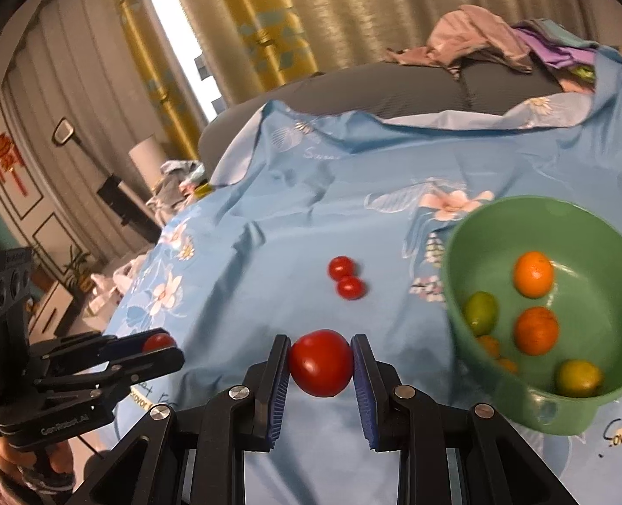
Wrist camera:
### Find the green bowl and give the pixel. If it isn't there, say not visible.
465,235

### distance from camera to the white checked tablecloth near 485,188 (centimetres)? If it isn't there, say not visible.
not visible

